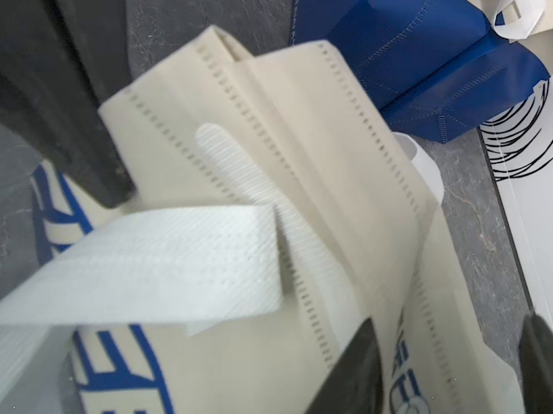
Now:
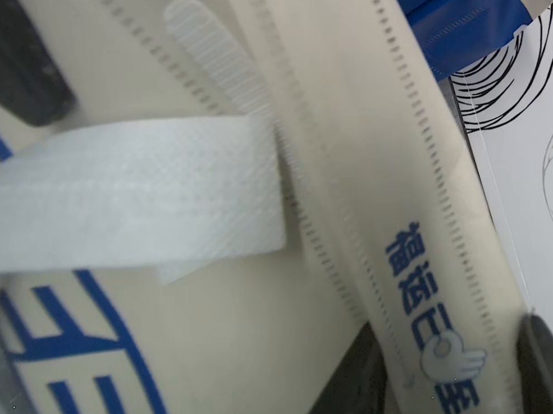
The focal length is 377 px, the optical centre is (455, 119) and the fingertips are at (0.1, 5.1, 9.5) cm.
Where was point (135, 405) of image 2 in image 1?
out of view
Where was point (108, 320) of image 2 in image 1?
[148, 363]
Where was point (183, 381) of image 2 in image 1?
out of view
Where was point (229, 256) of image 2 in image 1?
[235, 316]
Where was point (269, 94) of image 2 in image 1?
[270, 188]
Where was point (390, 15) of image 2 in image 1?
[373, 123]
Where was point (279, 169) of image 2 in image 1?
[278, 244]
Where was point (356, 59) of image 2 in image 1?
[335, 158]
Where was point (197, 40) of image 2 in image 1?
[219, 151]
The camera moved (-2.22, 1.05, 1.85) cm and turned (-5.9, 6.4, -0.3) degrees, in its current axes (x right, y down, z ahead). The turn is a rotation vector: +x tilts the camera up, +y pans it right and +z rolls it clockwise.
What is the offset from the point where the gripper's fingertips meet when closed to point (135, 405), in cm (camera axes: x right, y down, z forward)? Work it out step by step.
In image 1: out of view, so can't triangulate
Estimated depth ~ 9.4 cm
Right of the camera ~ -8.0 cm
Down from the camera ~ 6.7 cm
From the fingertips = (right, down, depth) - fingertips = (-8.0, 6.7, 9.4) - (0.1, 5.1, 9.5) = (-8.1, 1.6, -0.1) cm
Would closing now pinch that exact spot? no
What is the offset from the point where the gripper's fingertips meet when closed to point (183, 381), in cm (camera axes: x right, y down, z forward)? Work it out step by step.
In image 1: out of view, so can't triangulate
Estimated depth ~ 9.3 cm
Right of the camera ~ -6.7 cm
Down from the camera ~ 6.1 cm
From the fingertips = (right, down, depth) - fingertips = (-6.7, 6.1, 9.3) - (0.1, 5.1, 9.5) = (-6.8, 1.0, -0.2) cm
Would closing now pinch that exact spot? no
